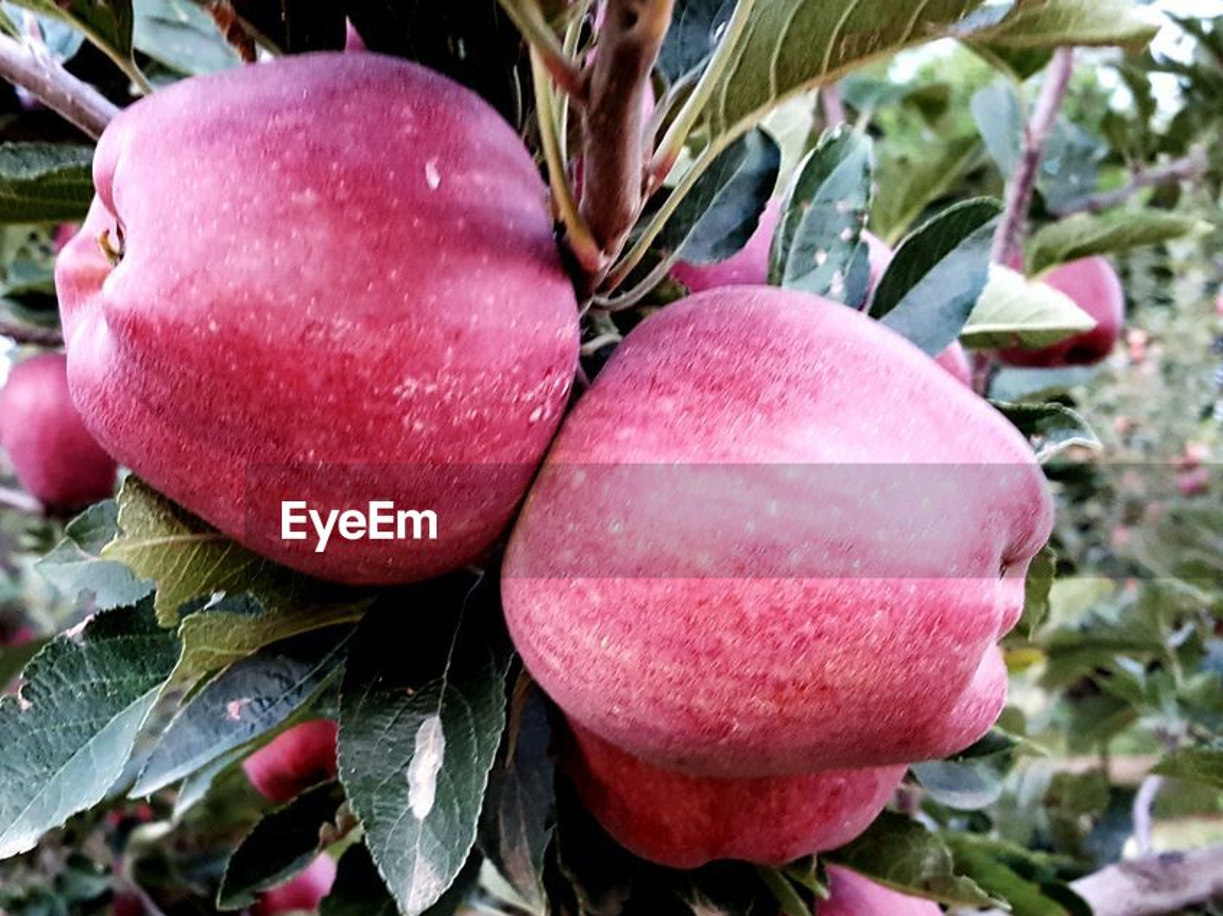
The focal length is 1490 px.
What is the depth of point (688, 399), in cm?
20.3
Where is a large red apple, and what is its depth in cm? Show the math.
Position in the image: (777, 543)
Edge pixels: (506, 561), (1050, 525)
Apparent size = sqrt((1050 - 506)^2 + (561 - 525)^2) = 545 px
Real size: about 7.4 cm
Depth = focal length * real size / apparent size = 1490 * 7.4 / 545 = 20.2 cm
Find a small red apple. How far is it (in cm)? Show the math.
Position in the image: (722, 805)
Edge pixels: (581, 798), (873, 821)
Apparent size = sqrt((873 - 581)^2 + (821 - 798)^2) = 293 px
Real size: about 4.9 cm
Depth = focal length * real size / apparent size = 1490 * 4.9 / 293 = 24.9 cm
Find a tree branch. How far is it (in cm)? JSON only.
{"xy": [1154, 890], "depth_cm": 38.7}
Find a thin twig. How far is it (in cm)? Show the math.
Position in the image: (1031, 162)
Edge pixels: (1002, 263), (1064, 46)
Apparent size = sqrt((1064 - 1002)^2 + (263 - 46)^2) = 226 px
Real size: about 6.6 cm
Depth = focal length * real size / apparent size = 1490 * 6.6 / 226 = 43.5 cm
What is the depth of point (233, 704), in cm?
23.8
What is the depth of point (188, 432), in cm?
19.3
